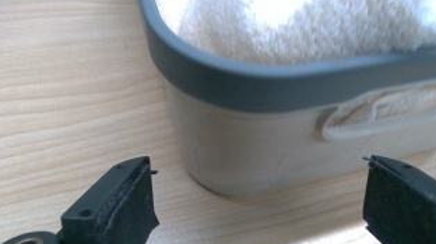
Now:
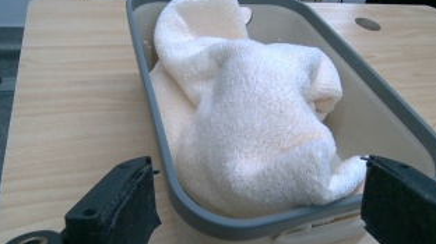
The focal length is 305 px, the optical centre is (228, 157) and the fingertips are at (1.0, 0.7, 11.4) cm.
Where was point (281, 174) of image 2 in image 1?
out of view
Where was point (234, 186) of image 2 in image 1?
[256, 41]
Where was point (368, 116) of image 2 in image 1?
out of view
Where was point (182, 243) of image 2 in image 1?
[185, 156]
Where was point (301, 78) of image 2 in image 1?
out of view
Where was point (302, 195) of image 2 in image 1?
[378, 28]
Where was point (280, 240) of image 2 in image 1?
[328, 133]
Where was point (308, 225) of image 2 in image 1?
[376, 100]
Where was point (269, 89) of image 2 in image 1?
out of view
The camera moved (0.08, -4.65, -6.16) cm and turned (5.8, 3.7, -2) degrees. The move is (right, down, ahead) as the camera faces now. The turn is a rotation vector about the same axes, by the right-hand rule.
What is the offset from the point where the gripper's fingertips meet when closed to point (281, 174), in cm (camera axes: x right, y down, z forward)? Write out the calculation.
In image 1: out of view, so can't triangulate
Depth ≈ 15.7 cm
Right of the camera = (x − centre x) × depth / focal length = (281 − 228) × 15.7 / 305 = 2.7 cm
Down from the camera = (y − centre y) × depth / focal length = (174 − 157) × 15.7 / 305 = 0.9 cm
Offset = (right, down, depth) − fingertips = (2.7, 0.9, 15.7) − (1.0, 0.7, 11.4) = (1.7, 0.2, 4.3) cm
Between the fingers? no
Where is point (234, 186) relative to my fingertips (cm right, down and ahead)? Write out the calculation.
In image 1: (256, 41)
Lens distortion: small
Without the rotation = (256, 41) rotated by (-5.8, -3.7, 2) degrees = (239, 76)
Shift in y = 76 − 186 = -110 px
Pixels from centre = 76 − 157 = -81 px
Depth = (focal length × move down − pixels from centre × move ahead) / shift = (305 × (-4.65) − (-81) × (-6.16)) / (-110) = (-1418.25 − 498.96) / (-110) = -1917.21 / (-110) = 17.4 cm
Right of the camera = (x − centre x) × depth / focal length = (234 − 228) × 17.4 / 305 = 0.3 cm
Down from the camera = (y − centre y) × depth / focal length = (186 − 157) × 17.4 / 305 = 1.7 cm
Offset = (right, down, depth) − fingertips = (0.3, 1.7, 17.4) − (1.0, 0.7, 11.4) = (-0.7, 1.0, 6.0) cm
Between the fingers? no
